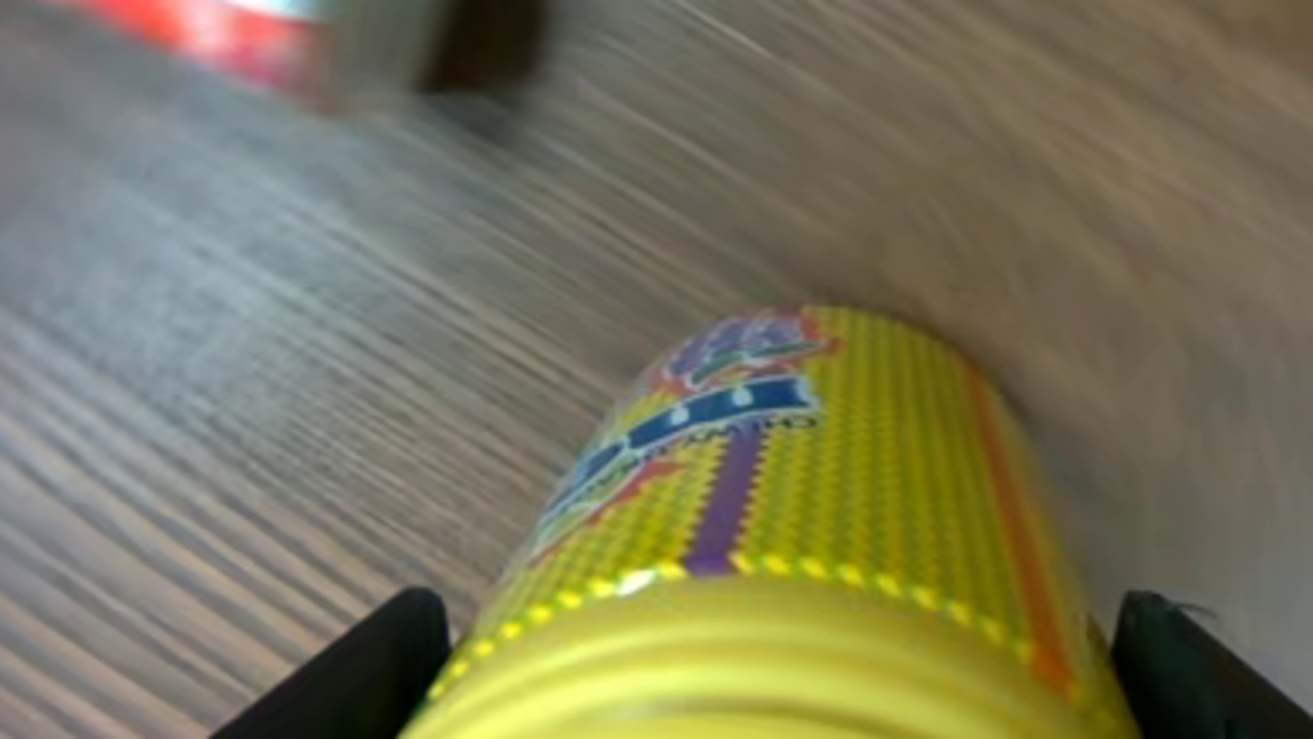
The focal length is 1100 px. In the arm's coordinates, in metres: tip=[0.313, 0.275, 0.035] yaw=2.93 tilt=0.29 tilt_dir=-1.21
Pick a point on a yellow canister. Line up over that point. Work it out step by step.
Yellow canister: at (781, 663)
Spot straight below the gripper: (841, 446)
Gap right in the picture ≈ 0.005 m (measured parallel to the ground, though from here the point appears left of the landing spot)
Gap up in the picture ≈ 0.018 m (measured parallel to the ground, though from here the point appears below the landing spot)
Picture right, in the arm's axes = (cos(yaw), sin(yaw)) = (cos(2.93), sin(2.93)) = (-0.978, 0.210)
Picture up, in the arm's axes = (-sin(yaw), cos(yaw)) = (-0.210, -0.978)
Move = gap right · picture right + gap up · picture up = 0.005 · (-0.978, 0.210) + 0.018 · (-0.210, -0.978) = (-0.009, -0.017) m
Goal = tip + move = (0.313, 0.275) + (-0.009, -0.017) = (0.304, 0.258) m
Distance to move = √((-0.009)² + (-0.017)²) = 0.019 m
Lined up to begin with (within 0.02 m)? 0.019 < 0.02, so yes
